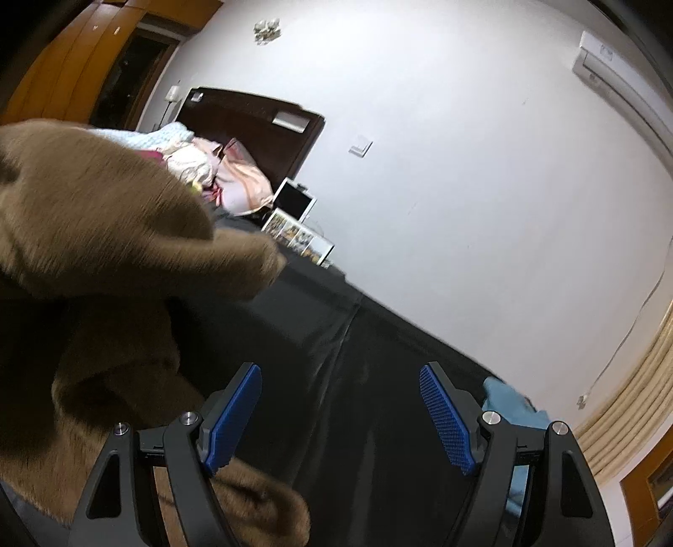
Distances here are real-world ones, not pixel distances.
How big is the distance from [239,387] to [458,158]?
3.689ft

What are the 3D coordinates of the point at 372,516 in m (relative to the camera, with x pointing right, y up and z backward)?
(0.029, -0.194, -0.168)

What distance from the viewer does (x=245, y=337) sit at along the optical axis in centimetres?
28.4

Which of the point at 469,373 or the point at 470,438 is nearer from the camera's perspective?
the point at 470,438

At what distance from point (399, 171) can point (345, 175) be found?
0.257 m

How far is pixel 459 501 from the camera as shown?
0.212m

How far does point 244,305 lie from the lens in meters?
0.329

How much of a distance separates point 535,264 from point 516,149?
0.480 meters

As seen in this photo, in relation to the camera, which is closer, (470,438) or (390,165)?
(470,438)

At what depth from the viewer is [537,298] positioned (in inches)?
32.38

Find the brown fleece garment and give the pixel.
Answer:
(97, 219)

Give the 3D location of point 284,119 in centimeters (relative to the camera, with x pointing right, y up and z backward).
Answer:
(-30.4, 97.9, -116.7)

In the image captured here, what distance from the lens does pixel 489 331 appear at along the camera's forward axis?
0.934 meters

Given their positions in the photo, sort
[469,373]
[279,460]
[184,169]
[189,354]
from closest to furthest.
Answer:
1. [279,460]
2. [189,354]
3. [469,373]
4. [184,169]

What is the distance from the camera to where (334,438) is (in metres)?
0.231

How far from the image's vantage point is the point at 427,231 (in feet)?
3.265

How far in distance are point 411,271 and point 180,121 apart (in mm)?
2380

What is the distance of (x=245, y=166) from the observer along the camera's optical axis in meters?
1.178
